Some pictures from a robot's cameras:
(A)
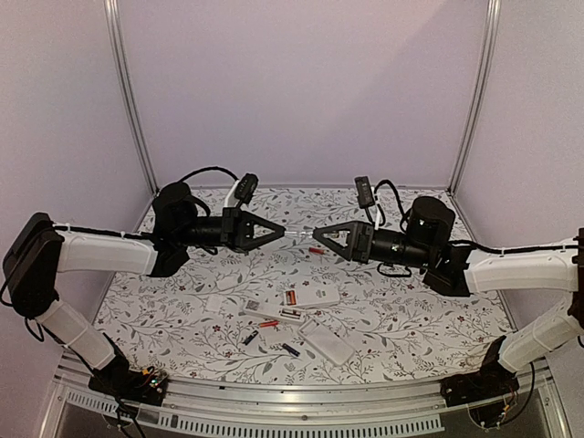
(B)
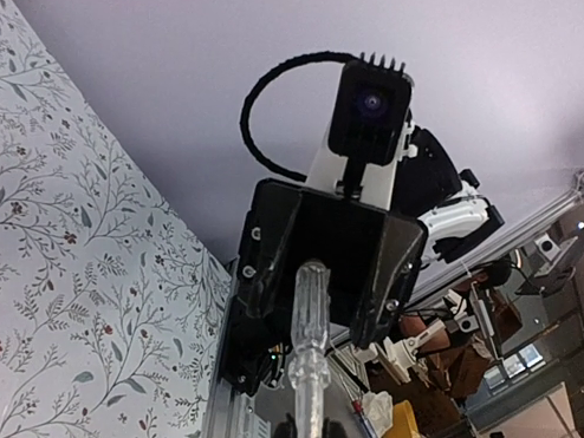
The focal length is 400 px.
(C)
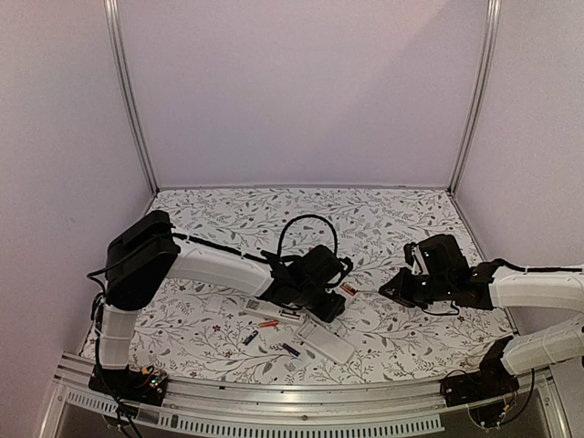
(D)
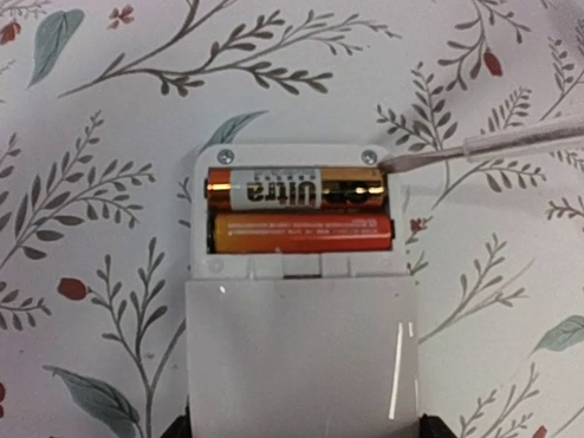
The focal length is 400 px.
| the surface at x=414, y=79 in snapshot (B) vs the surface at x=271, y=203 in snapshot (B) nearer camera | the surface at x=271, y=203 in snapshot (B) |
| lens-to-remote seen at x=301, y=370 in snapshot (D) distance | 3.3 inches |
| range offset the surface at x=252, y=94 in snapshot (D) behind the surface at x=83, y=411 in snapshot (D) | 0.9 inches |
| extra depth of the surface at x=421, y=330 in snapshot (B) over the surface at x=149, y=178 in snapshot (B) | 29.8 inches |
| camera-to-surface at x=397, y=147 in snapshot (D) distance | 4.6 inches |
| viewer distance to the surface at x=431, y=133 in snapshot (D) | 4.7 inches |
